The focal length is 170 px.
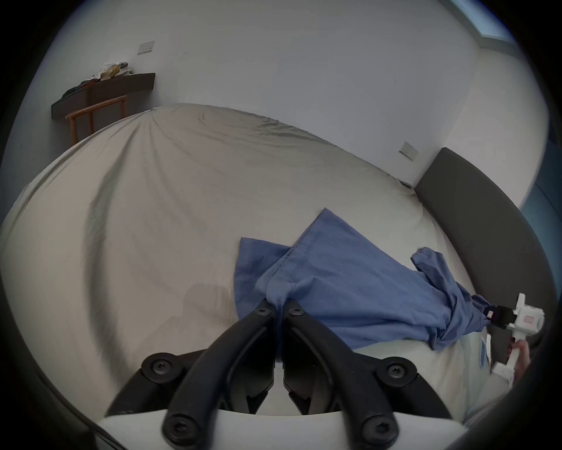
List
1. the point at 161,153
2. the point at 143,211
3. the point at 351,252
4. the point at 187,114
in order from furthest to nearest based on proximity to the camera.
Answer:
1. the point at 187,114
2. the point at 161,153
3. the point at 351,252
4. the point at 143,211

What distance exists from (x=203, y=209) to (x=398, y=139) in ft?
4.299

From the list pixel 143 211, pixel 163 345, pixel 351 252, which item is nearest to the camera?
pixel 163 345

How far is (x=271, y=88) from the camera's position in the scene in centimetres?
80.0

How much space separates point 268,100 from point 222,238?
1.013 meters

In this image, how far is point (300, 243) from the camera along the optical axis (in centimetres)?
27.4

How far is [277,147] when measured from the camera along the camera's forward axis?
22.65 inches

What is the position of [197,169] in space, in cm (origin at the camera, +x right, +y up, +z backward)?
(-19.0, 12.7, -33.2)

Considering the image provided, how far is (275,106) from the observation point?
0.876 metres

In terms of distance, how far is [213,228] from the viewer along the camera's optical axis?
24.1cm

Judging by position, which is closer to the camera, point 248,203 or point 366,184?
point 248,203

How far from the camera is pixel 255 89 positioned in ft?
2.636

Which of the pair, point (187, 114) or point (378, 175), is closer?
point (187, 114)

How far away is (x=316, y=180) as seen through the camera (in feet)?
1.579

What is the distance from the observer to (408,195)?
2.879 ft

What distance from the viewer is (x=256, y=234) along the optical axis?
0.860ft

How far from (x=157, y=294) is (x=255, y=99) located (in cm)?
112.5

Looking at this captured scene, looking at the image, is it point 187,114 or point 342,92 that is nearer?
point 187,114

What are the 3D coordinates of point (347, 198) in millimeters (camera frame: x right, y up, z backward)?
(196, 80, -465)

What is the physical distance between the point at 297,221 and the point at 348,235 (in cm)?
11.5

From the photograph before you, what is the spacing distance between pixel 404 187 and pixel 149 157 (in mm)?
1450

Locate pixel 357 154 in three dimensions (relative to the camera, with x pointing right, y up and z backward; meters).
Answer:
(0.546, 0.507, -1.041)

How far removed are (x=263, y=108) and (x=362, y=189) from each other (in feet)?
2.641
